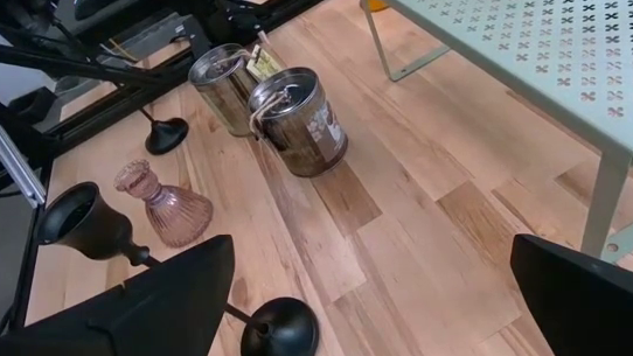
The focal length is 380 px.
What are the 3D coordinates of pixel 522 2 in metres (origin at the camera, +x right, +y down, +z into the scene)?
(0.141, -0.120, 0.248)

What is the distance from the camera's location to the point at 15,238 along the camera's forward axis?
570mm

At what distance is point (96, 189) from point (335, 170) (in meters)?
0.262

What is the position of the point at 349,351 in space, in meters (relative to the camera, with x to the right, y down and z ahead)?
(0.026, 0.134, 0.288)

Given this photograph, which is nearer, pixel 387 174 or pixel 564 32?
pixel 564 32

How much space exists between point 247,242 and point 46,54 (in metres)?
0.440

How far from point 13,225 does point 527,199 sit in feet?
2.281

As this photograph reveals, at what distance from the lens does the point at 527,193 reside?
30.9cm

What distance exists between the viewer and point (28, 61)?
57.0 cm

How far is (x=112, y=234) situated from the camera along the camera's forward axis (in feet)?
0.597

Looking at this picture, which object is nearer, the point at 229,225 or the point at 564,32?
the point at 564,32

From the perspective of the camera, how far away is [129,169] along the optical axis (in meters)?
0.392

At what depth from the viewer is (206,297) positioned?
0.090 m

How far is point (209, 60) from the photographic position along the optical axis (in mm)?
473

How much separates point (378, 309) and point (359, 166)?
15.6 cm

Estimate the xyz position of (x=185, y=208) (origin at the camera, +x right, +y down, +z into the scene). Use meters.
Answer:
(-0.142, 0.033, 0.424)

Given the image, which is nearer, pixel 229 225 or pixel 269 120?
pixel 269 120

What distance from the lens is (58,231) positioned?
17.4cm

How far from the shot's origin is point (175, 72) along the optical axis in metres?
0.666

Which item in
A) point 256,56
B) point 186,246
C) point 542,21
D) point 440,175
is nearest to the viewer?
point 542,21

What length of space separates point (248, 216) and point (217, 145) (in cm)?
14.7

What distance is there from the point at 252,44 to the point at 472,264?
52.8cm

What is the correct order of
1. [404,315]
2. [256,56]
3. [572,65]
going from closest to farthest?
1. [572,65]
2. [404,315]
3. [256,56]
